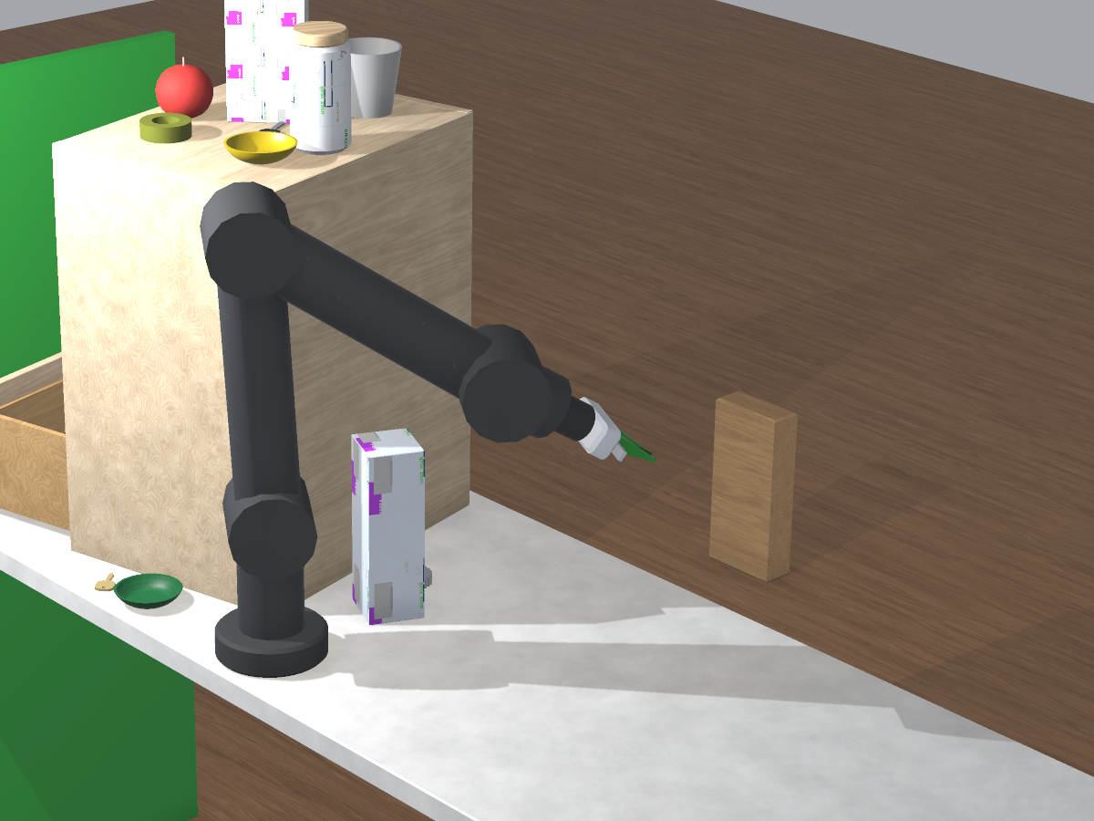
Input: depth of the cup at (373, 76)
Report lengths in metres.
Output: 3.51
Input: depth of the box at (388, 525)
Report lengths in metres.
Output: 3.41
Input: depth of the spot at (307, 348)
Report lengths in metres.
Output: 3.40
Input: depth of the key at (106, 584)
Report lengths in metres.
Output: 3.53
Input: depth of the spot at (429, 279)
Report lengths in metres.
Output: 3.57
Input: depth of the jar at (320, 87)
Report lengths in metres.
Output: 3.37
